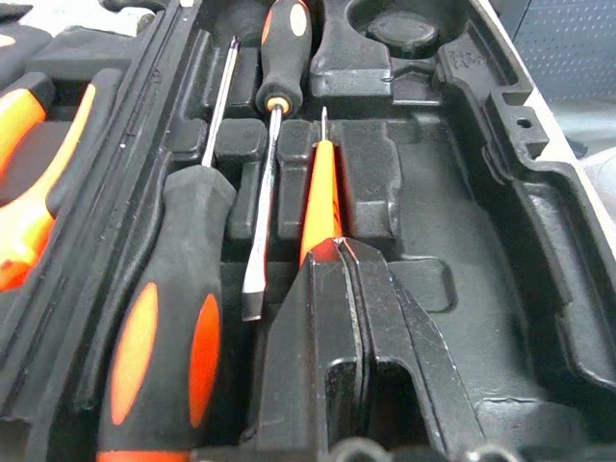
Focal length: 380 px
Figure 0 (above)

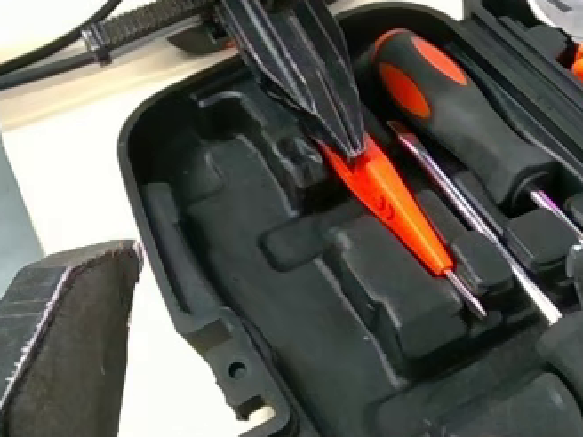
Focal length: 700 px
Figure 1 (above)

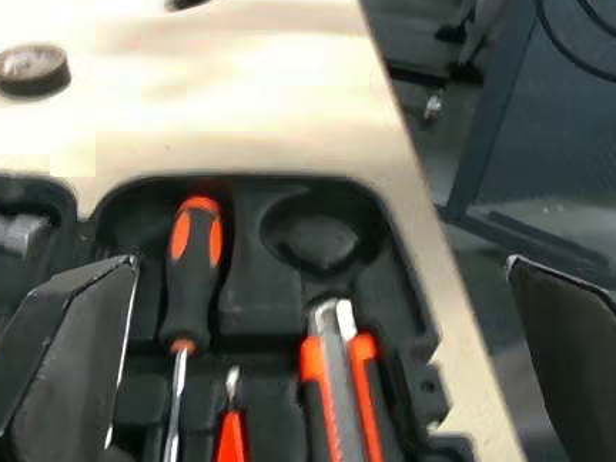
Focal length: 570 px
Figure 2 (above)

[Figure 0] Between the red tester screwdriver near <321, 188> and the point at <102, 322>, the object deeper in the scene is the red tester screwdriver near <321, 188>.
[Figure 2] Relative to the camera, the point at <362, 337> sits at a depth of 224 mm.
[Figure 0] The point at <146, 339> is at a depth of 91 mm.
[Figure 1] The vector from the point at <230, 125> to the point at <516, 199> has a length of 113 mm.
